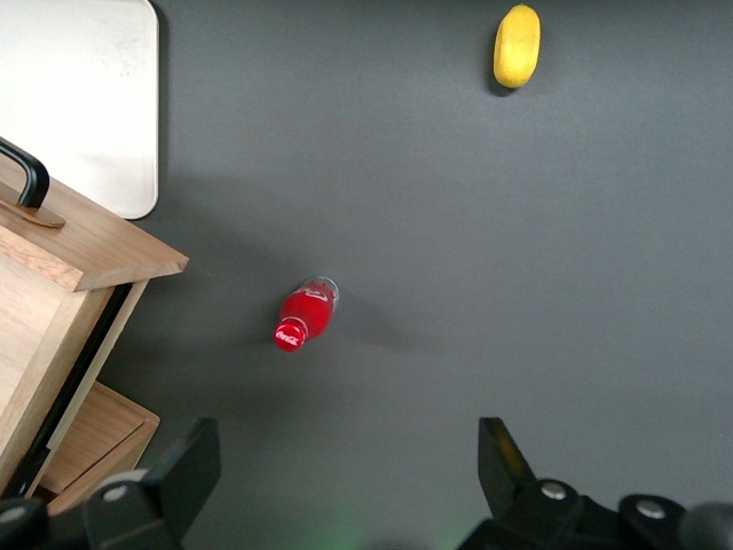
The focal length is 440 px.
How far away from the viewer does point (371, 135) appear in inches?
21.89

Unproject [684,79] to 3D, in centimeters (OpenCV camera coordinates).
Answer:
(38.8, -24.3, 54.2)

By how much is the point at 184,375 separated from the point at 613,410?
59.6 cm

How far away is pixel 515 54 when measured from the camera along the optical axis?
1.598ft

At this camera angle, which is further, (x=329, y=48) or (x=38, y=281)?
(x=329, y=48)

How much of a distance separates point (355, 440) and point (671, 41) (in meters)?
0.653

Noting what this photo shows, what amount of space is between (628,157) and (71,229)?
0.603m

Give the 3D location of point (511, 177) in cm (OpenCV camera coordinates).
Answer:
(17.8, -12.6, 56.2)

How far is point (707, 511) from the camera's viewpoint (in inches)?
4.32

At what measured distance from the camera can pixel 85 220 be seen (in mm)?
335

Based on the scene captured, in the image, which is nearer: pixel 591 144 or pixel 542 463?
pixel 591 144

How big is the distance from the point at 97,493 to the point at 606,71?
2.104 ft

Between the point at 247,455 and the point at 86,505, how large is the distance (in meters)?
0.580

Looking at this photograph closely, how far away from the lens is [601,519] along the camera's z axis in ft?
0.306

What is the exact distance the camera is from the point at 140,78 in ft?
1.802

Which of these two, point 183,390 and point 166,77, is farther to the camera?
point 183,390

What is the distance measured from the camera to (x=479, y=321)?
1.936 ft

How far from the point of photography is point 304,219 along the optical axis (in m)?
0.574

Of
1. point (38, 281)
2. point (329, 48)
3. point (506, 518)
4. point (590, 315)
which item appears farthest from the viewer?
point (590, 315)

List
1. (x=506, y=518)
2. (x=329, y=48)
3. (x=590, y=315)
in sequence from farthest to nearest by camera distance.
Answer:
(x=590, y=315), (x=329, y=48), (x=506, y=518)

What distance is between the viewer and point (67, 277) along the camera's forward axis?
0.259 metres

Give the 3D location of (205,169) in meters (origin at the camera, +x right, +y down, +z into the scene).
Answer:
(-0.214, -0.137, 0.566)

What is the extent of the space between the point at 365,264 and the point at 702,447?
0.540 meters
